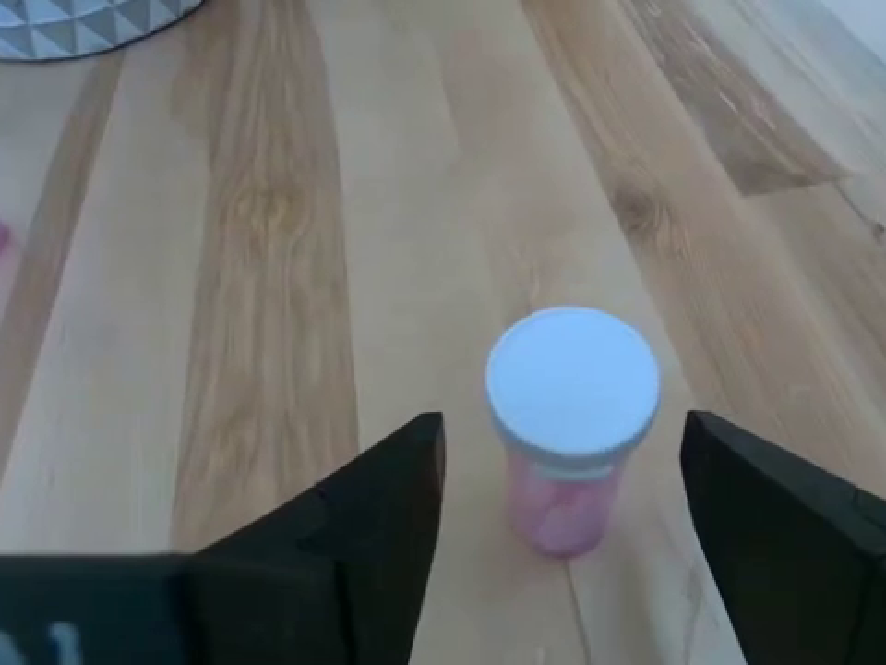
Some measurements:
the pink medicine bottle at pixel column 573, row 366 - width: 21 mm
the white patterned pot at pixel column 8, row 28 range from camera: 245 mm
